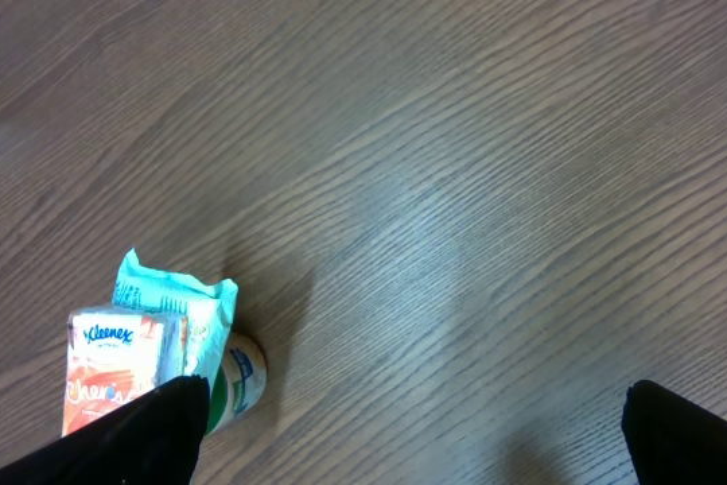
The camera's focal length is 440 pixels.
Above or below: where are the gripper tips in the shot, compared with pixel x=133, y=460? above
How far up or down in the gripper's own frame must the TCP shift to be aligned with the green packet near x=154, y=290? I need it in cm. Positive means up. -6.0
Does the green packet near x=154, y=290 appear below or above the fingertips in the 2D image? above
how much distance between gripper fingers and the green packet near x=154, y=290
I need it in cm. 22.0
